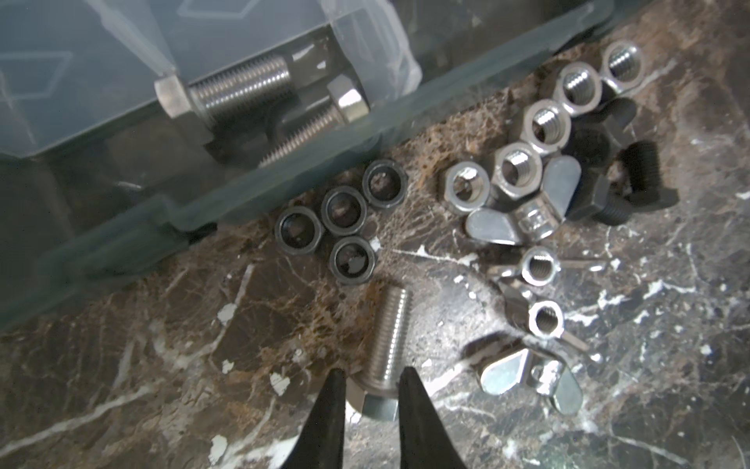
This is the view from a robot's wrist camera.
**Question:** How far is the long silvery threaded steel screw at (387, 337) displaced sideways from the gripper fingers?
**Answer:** Right: 0.8 cm.

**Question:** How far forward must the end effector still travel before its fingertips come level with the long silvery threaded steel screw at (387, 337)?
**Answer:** Approximately 2.4 cm.

